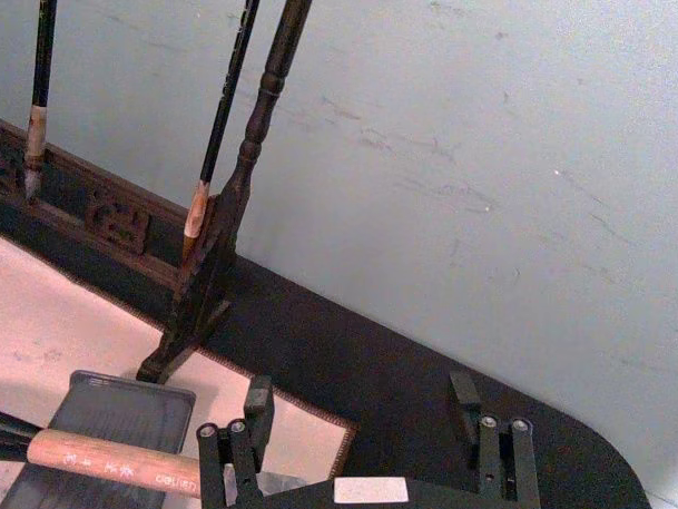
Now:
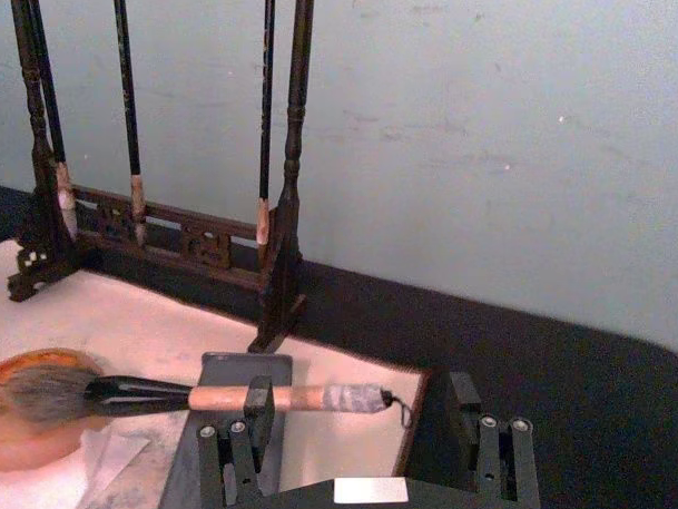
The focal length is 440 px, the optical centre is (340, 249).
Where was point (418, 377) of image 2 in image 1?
[342, 431]
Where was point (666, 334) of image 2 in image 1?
[596, 416]
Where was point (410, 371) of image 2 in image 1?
[335, 422]
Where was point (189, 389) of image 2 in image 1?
[35, 431]
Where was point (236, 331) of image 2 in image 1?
[133, 331]
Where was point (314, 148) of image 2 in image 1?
[278, 131]
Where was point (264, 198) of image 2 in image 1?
[205, 181]
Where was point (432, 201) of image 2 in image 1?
[397, 224]
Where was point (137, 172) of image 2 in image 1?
[41, 103]
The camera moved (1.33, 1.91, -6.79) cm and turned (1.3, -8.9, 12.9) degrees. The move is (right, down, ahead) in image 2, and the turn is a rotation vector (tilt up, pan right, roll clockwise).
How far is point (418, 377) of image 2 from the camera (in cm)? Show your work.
Same point in image 1: (342, 431)
Lens distortion: small
Without the rotation = (342, 431) rotated by (-1.3, 8.9, -12.9) degrees = (454, 434)
Shift in y = 434 - 377 = 57 px
Pixels from centre = 434 - 249 = 185 px
Depth = (focal length × move down - pixels from centre × move ahead) / shift = (440 × 1.91 - 185 × (-6.79)) / 57 = (840.4 - (-1256.15)) / 57 = 2096.55 / 57 = 36.8 cm
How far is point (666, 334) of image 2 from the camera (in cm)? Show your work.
Same point in image 1: (596, 416)
Lens distortion: small
Without the rotation = (596, 416) rotated by (-1.3, 8.9, -12.9) degrees = (738, 371)
Shift in x = 738 - 666 = 72 px
Pixels from centre = 738 - 340 = 398 px
Depth = (focal length × move right - pixels from centre × move ahead) / shift = (440 × 1.33 - 398 × (-6.79)) / 72 = (585.2 - (-2702.42)) / 72 = 3287.62 / 72 = 45.7 cm
